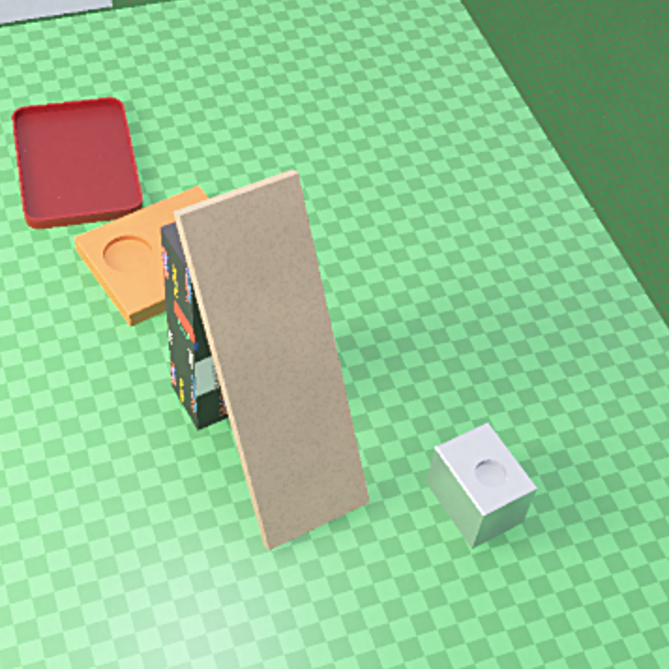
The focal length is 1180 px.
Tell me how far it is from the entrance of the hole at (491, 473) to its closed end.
About 0.6 cm
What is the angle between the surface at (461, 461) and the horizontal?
About 1°
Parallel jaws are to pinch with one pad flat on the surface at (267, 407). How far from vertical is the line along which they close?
About 60°
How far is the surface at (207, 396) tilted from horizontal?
About 90°
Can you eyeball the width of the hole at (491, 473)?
About 2.3 cm
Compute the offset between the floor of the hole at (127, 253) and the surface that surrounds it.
About 0.6 cm
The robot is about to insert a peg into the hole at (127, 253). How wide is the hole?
About 4.0 cm
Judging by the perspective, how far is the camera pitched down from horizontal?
About 53°
